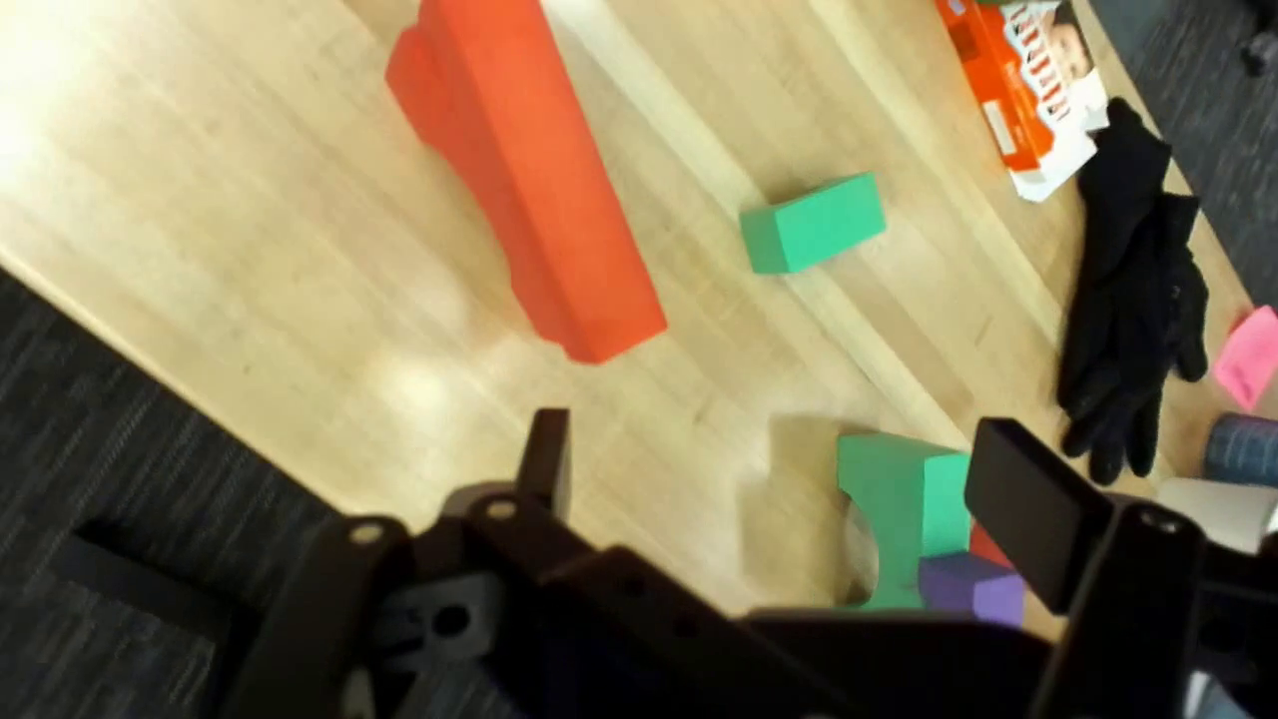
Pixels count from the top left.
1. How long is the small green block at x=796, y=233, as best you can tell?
approx. 0.084 m
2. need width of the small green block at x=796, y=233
approx. 0.039 m
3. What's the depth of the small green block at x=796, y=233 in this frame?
approx. 0.418 m
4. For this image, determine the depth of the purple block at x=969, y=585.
approx. 0.394 m
